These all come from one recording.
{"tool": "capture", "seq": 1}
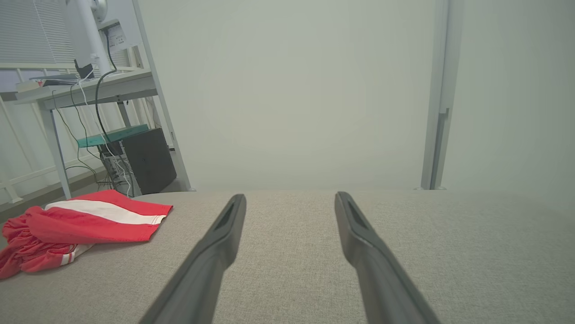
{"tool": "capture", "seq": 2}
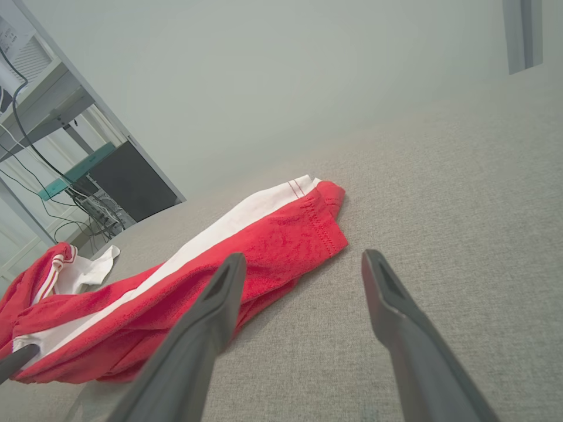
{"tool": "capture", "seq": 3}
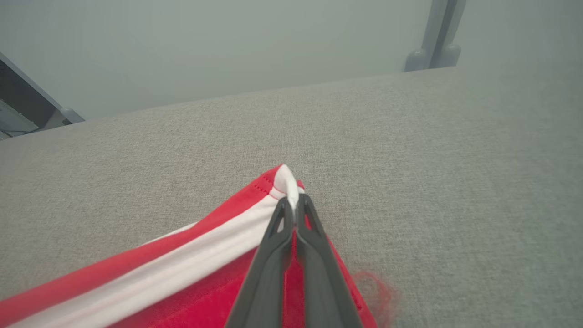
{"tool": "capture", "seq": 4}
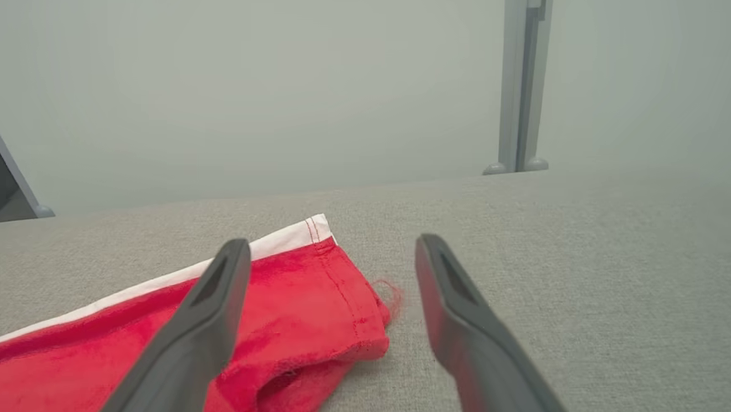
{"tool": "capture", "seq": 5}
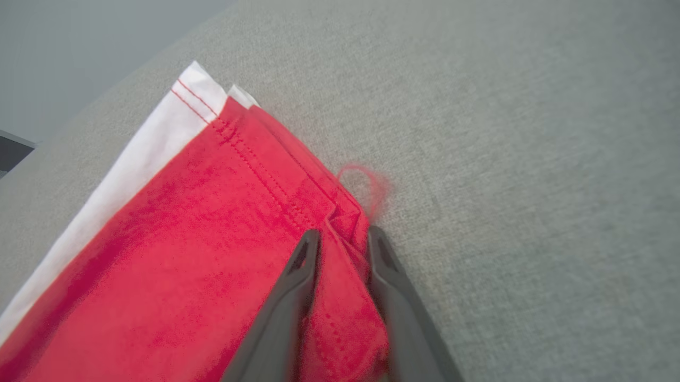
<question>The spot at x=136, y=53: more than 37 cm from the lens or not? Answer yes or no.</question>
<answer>no</answer>
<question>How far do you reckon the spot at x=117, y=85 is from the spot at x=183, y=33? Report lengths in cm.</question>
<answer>6.2 cm</answer>
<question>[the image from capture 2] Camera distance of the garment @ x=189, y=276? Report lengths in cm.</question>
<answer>20.3 cm</answer>
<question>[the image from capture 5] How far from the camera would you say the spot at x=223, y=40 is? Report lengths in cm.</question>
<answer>15.3 cm</answer>
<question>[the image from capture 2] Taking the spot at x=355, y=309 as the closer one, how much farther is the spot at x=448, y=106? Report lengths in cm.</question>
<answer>16.2 cm</answer>
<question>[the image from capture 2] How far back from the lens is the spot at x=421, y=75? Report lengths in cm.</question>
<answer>61.9 cm</answer>
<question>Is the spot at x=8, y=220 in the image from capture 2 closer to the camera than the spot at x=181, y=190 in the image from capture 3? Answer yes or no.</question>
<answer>no</answer>
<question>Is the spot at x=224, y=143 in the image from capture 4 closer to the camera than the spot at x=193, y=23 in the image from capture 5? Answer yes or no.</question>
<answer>no</answer>
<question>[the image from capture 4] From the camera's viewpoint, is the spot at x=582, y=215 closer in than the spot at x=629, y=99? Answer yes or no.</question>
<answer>yes</answer>
